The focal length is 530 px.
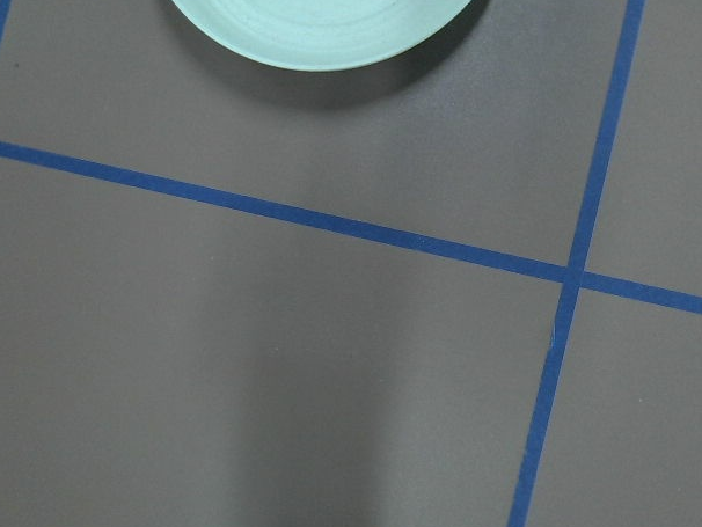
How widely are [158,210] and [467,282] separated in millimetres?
204

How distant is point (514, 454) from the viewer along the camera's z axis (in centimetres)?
32.5

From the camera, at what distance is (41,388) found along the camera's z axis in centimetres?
35.5

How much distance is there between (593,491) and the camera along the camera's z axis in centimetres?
32.0

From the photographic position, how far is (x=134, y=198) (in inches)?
13.81

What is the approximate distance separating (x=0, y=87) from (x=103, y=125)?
79 mm

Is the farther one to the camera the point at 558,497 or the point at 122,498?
the point at 122,498

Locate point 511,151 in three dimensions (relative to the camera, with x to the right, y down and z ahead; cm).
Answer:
(9.9, -6.9, 32.8)

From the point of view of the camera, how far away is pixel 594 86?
1.064 ft

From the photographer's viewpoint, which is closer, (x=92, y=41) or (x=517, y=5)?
(x=517, y=5)

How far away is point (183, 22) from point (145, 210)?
0.412 ft

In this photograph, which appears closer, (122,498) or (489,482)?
(489,482)

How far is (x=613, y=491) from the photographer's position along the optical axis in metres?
0.319

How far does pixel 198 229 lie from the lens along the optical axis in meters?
0.347

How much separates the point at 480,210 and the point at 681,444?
18.3 centimetres

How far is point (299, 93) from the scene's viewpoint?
0.342 m

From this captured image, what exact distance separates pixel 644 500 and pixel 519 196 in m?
0.197

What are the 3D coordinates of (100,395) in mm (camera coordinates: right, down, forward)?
(-165, 87, 351)

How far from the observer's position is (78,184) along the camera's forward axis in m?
0.355

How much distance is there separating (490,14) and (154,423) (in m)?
0.336

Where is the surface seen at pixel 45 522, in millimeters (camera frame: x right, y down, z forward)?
(-202, 172, 353)
